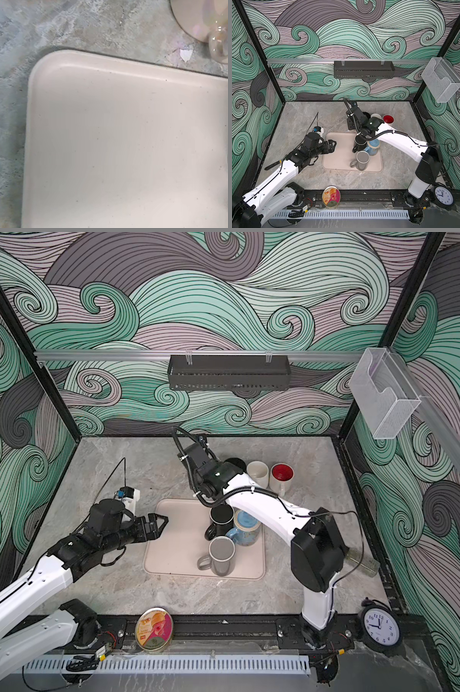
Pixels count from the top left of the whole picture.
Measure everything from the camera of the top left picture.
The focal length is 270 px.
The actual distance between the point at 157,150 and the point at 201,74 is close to 10.2 cm.
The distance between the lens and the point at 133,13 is 31.1 cm.
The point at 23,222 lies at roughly 21.6 cm from the camera.
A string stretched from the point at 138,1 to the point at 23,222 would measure 23.6 cm.
